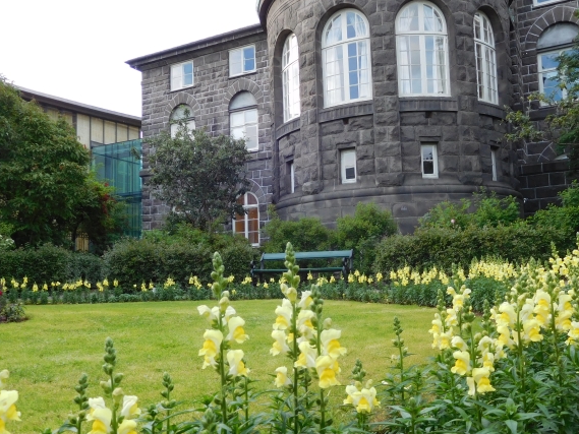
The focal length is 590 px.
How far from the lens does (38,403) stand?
14.9ft

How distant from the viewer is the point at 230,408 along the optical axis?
8.84ft

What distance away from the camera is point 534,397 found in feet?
9.80

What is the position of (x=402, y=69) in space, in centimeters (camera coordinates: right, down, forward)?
(347, -454, 1828)

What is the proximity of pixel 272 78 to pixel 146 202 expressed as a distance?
889 centimetres

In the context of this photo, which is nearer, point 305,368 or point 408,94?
point 305,368

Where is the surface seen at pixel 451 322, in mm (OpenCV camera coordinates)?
(1003, 657, 3663)

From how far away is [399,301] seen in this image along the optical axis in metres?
11.3

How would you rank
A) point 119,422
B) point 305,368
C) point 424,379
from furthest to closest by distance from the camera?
point 424,379 → point 305,368 → point 119,422

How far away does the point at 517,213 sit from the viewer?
57.3 ft

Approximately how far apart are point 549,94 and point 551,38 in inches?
86.6

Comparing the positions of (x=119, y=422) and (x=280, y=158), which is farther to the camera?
(x=280, y=158)

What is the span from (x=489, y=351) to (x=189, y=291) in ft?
37.1

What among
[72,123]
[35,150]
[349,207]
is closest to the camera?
[349,207]

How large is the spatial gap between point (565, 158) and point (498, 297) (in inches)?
733

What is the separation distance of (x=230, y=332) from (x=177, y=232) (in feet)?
61.0

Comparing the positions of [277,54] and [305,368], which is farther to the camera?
[277,54]

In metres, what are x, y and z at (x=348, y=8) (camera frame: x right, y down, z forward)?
(1.87, -6.63, 18.87)

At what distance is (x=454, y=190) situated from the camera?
57.7ft

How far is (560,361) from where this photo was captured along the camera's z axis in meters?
3.46

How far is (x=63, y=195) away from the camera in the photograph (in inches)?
857

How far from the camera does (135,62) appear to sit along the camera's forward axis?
90.5 feet

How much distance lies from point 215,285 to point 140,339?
5057 mm
